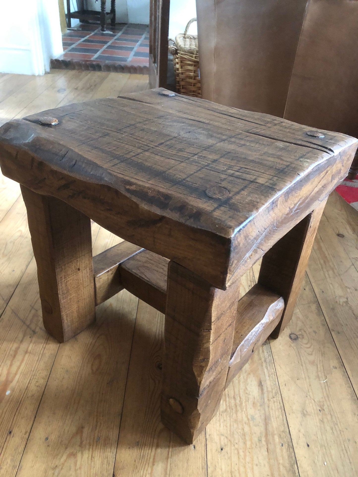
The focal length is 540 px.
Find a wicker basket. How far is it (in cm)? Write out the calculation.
Location: (186, 63)
Edge pixels: (188, 22), (189, 95)
Apparent span = √((189 - 188)² + (95 - 22)²) = 73 px
True span ≈ 38.0 cm
Distance = focal length · true span / apparent span = 540 · 38.0 / 73 = 281.1 cm
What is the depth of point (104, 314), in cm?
180.2
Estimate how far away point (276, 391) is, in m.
1.63
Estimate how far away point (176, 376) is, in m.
1.48
